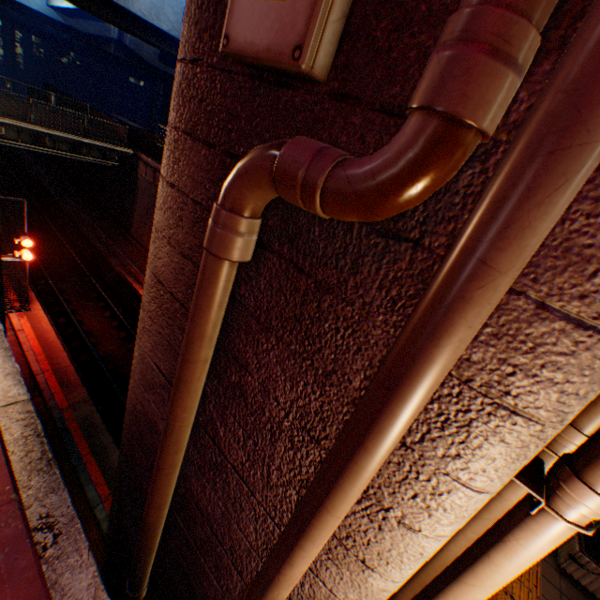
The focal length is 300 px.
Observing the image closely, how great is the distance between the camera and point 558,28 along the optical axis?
2.89ft

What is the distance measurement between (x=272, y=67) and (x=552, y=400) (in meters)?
1.78

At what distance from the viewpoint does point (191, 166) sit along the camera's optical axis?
2.09 m

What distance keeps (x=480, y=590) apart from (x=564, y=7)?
2562 millimetres

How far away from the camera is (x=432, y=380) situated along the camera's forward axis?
936mm

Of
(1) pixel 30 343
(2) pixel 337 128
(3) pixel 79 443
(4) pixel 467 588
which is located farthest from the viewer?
(1) pixel 30 343

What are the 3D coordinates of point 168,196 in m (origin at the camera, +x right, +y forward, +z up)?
(-1.02, 2.33, 0.80)

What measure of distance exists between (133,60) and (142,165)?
28582 mm

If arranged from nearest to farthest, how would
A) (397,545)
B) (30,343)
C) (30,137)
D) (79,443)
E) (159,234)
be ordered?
(397,545) < (159,234) < (79,443) < (30,343) < (30,137)

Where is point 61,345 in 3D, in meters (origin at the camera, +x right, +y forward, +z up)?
(-9.67, 12.16, -1.84)

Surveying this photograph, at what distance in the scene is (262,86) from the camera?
160 cm

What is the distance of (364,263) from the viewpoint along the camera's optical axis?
136 cm

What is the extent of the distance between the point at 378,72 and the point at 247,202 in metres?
0.75

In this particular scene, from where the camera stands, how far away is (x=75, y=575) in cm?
243

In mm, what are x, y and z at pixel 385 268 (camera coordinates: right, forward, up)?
(371, 1299, 136)

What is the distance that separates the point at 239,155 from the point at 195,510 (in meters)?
2.92

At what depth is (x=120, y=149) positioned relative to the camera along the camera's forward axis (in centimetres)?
2025

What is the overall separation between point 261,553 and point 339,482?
1506 millimetres

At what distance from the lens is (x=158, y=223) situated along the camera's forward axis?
249 centimetres

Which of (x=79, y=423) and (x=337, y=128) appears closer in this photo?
(x=337, y=128)

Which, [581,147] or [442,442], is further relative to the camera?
[442,442]

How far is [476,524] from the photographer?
83.3 inches

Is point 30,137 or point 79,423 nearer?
point 79,423
